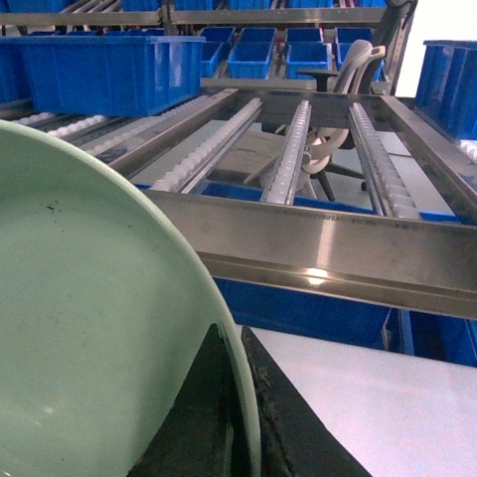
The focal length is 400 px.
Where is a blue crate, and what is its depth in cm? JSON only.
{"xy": [59, 72], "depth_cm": 92.0}
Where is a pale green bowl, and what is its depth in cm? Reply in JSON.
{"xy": [43, 308], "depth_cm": 12.1}
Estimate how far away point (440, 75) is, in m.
0.880
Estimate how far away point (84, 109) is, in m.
0.957
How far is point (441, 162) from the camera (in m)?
0.606
